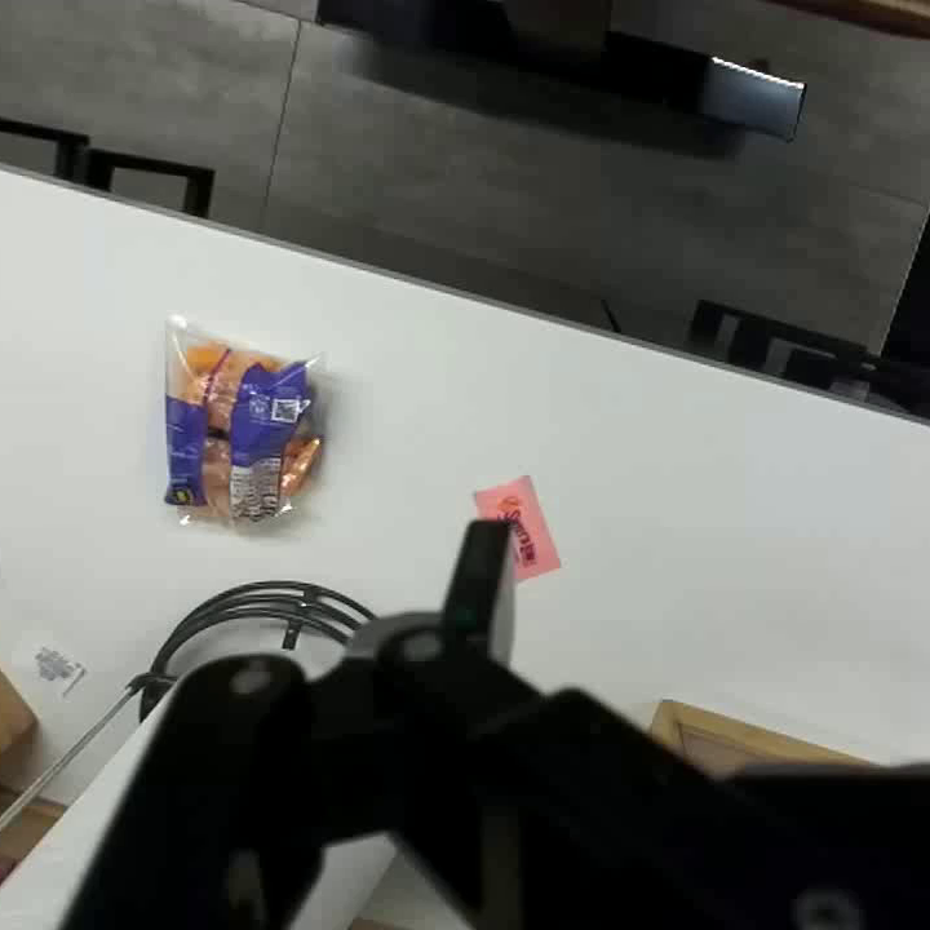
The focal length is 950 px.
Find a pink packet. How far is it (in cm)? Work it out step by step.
Position in the image: (508, 501)
Edges: (500, 486), (533, 577)
Size in the image = √((533 − 500)² + (577 − 486)²) = 97 px
Real size ≈ 6.0 cm
Distance = focal length × real size / size in the image = 950 × 6.0 / 97 = 58.8 cm
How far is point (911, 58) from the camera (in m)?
1.277
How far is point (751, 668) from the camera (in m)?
0.598
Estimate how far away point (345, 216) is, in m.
1.369
